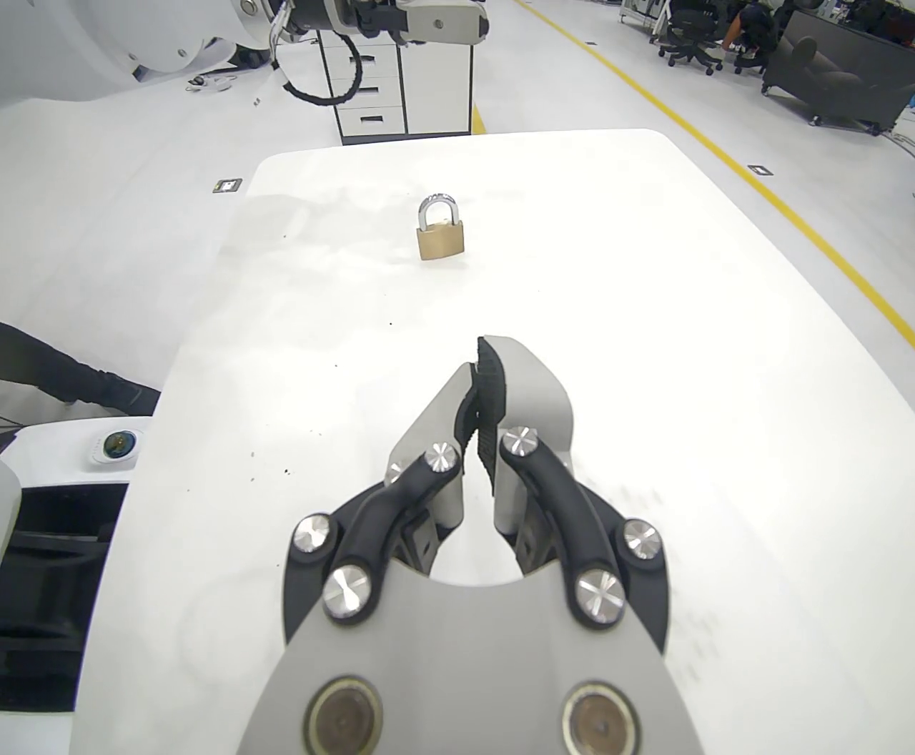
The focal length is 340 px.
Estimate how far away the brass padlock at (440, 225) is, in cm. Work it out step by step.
Real span ≈ 4.3 cm
Edges: (418, 229), (461, 222)
Span in the image = √((461 - 418)² + (229 - 222)²) = 44 px
Depth = focal length · real span / span in the image = 340 · 4.3 / 44 = 33.2 cm
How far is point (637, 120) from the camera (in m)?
2.38
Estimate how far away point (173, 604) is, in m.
0.18
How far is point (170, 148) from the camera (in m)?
2.31
